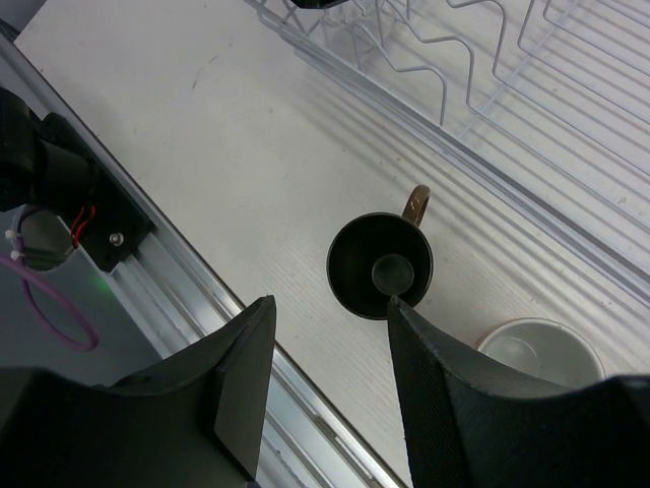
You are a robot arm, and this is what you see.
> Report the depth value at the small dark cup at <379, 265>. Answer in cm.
Looks like 32.5 cm.
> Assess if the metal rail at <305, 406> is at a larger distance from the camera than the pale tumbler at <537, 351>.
yes
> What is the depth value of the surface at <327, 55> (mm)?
I'd estimate 376 mm.
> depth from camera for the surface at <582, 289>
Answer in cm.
Close to 29.0 cm.
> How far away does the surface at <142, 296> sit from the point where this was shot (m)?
It's about 0.384 m away.
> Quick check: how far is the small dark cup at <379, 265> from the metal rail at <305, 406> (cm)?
Roughly 13.0 cm.
